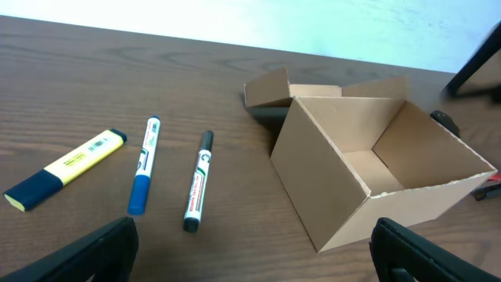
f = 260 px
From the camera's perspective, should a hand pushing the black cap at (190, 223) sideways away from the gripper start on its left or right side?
Right

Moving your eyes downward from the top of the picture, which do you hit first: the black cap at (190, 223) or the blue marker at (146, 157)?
The blue marker

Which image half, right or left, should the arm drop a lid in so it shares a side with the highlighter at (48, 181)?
Left

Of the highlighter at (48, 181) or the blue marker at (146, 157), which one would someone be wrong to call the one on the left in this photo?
The blue marker

